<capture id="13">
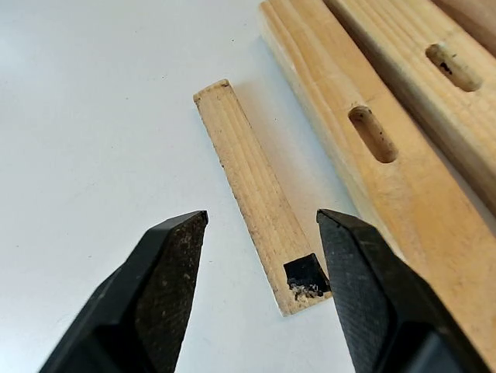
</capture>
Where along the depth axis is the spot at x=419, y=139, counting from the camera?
11.8 cm
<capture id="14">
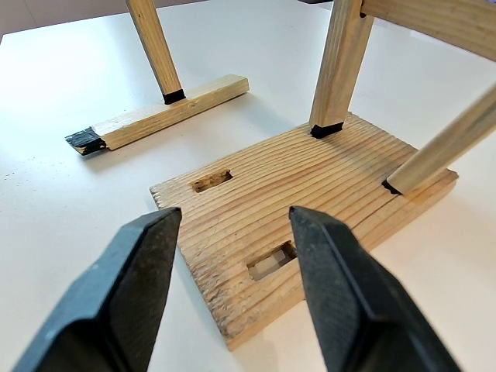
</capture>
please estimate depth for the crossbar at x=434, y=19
14.2 cm
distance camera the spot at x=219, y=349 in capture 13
11.8 cm
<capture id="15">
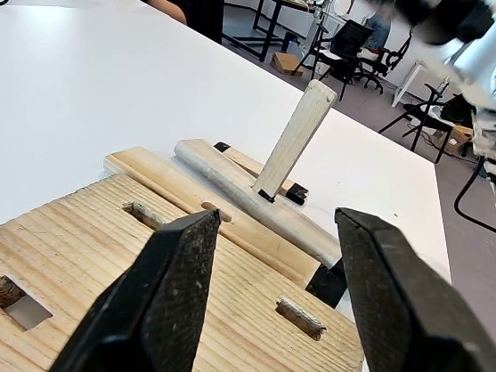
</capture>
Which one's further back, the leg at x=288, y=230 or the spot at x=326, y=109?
the leg at x=288, y=230
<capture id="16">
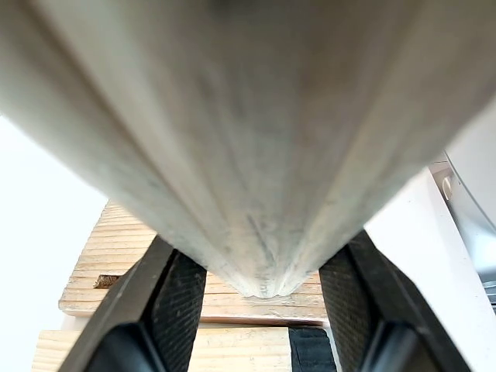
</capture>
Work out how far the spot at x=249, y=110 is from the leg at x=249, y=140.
0.5 cm
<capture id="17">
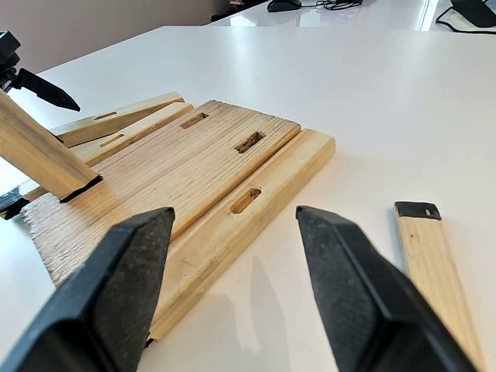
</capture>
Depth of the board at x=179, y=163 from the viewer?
20.4 cm
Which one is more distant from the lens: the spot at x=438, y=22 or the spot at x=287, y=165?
the spot at x=438, y=22
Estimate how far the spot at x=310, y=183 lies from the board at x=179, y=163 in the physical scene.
11.5 cm
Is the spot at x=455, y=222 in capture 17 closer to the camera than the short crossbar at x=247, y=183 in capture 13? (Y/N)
N
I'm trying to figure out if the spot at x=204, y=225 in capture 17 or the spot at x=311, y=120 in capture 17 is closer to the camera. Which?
the spot at x=204, y=225 in capture 17
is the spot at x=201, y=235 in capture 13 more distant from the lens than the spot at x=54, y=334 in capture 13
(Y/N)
N
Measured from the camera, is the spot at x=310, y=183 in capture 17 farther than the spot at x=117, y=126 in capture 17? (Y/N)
N
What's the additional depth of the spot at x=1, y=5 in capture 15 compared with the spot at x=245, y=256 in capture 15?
26.3 cm
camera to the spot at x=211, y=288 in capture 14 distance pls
14.0 cm
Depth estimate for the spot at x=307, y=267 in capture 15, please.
22.6 cm
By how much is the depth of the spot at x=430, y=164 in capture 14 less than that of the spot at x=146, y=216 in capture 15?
5.8 cm
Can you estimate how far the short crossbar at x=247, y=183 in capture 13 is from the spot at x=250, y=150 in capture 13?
2.0 cm
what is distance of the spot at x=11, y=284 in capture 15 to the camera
14.7 cm
